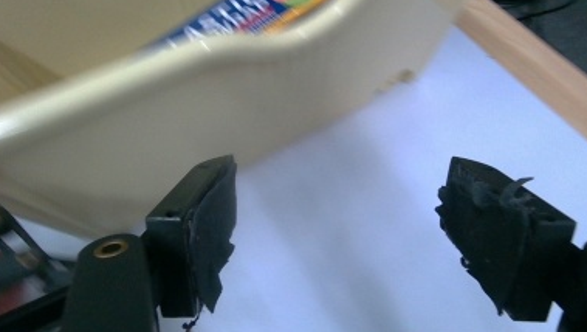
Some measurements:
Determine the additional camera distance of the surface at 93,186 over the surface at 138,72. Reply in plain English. In this image, the surface at 93,186 is behind the surface at 138,72 by roughly 5.1 centimetres.
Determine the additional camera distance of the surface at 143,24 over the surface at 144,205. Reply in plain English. In this image, the surface at 143,24 is behind the surface at 144,205 by roughly 6.3 centimetres.
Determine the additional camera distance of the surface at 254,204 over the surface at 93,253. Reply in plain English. In this image, the surface at 254,204 is behind the surface at 93,253 by roughly 21.1 centimetres.
